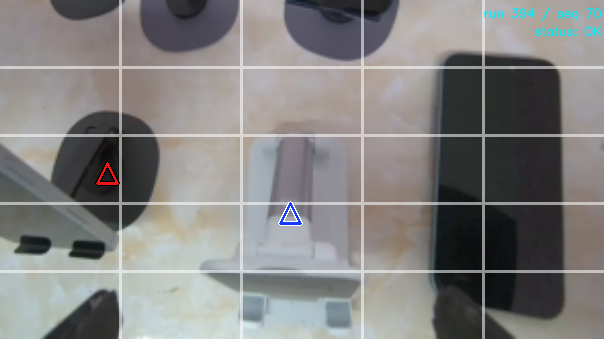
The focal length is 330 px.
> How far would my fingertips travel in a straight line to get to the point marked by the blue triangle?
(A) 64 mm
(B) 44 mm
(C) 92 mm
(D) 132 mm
(A) 64 mm
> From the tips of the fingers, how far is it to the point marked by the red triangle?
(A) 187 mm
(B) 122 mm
(A) 187 mm
